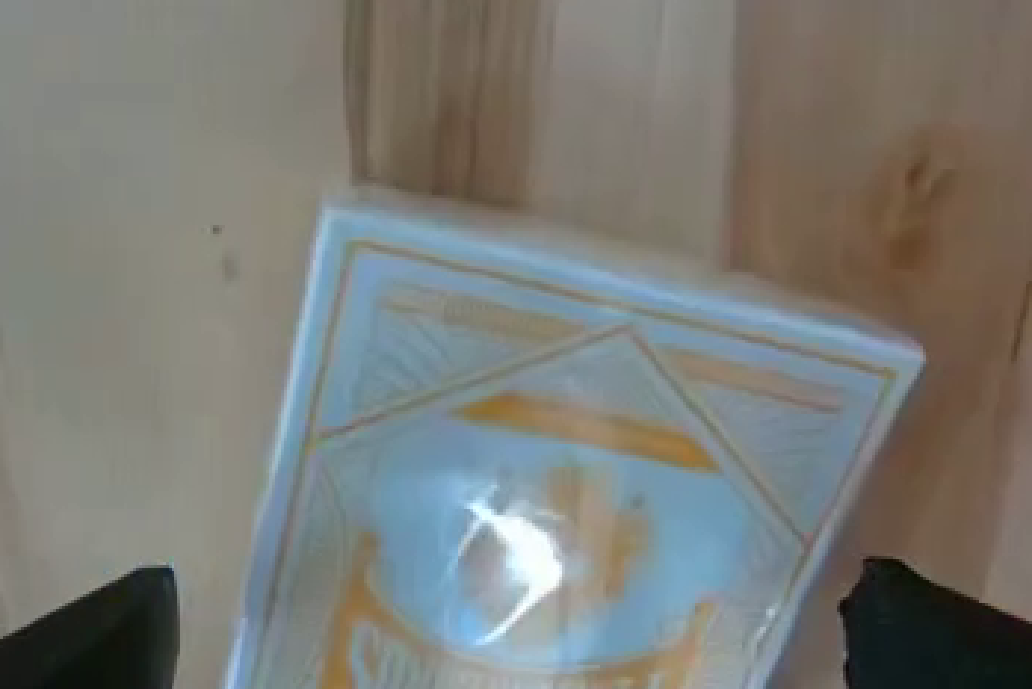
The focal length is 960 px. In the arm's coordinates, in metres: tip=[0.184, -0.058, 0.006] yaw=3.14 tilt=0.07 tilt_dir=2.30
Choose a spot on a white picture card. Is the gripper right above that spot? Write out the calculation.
White picture card: pixel (545, 575)
Going straight down, the gripper lands at: (506, 596)
Error right in the image ≈ 0.005 m
Error up in the image ≈ 0.003 m
Image right, in the arm's axes = (cos(yaw), sin(yaw)) = (cos(3.14), sin(3.14)) = (-1.000, 0.002)
Image up, in the arm's axes = (-sin(yaw), cos(yaw)) = (-0.002, -1.000)
Move = error right × image right + error up × image up = 0.005 × (-1.000, 0.002) + 0.003 × (-0.002, -1.000) = (-0.005, -0.003) m
Goal = tip + move = (0.184, -0.058) + (-0.005, -0.003) = (0.179, -0.061) m
Length of the move = √((-0.005)² + (-0.003)²) = 0.006 m
Lined up (within 0.02 m)? 0.006 < 0.02, so yes
